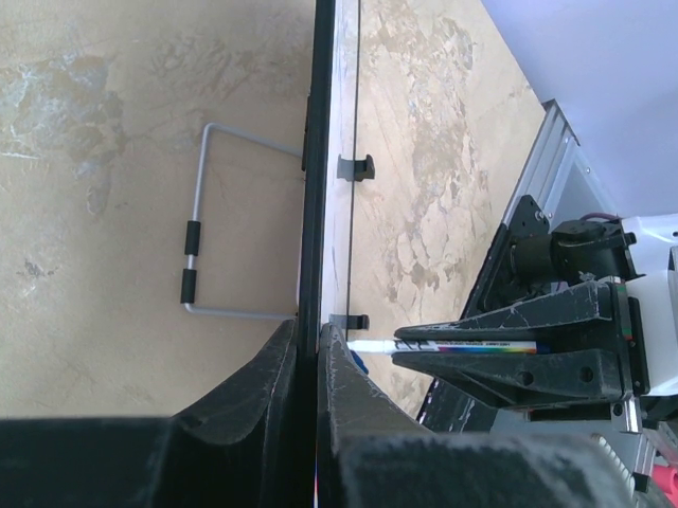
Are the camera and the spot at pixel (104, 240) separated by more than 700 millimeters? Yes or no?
no
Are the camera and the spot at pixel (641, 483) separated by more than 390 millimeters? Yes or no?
yes
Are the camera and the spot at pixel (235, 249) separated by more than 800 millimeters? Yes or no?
no
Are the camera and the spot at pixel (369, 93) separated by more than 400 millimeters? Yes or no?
yes
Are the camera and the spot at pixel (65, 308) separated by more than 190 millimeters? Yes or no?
yes
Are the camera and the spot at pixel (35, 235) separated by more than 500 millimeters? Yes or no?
no
